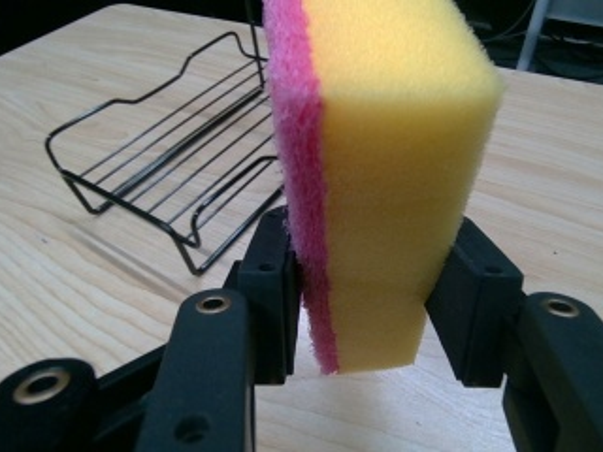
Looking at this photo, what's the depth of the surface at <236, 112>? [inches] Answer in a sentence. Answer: The camera sees the surface at <236, 112> at a depth of 15.1 inches.
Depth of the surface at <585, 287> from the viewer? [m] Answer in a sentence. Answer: From the lens, the surface at <585, 287> is about 0.218 meters away.
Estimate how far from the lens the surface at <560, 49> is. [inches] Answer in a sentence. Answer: The camera is separated from the surface at <560, 49> by 66.2 inches.
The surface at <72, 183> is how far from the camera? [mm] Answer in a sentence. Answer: Looking through the camera, the surface at <72, 183> is about 283 millimeters away.
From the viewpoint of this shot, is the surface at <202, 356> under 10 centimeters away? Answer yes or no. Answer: Yes
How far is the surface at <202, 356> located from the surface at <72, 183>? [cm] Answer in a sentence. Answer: The Euclidean distance from the surface at <202, 356> to the surface at <72, 183> measures 26.8 centimeters.
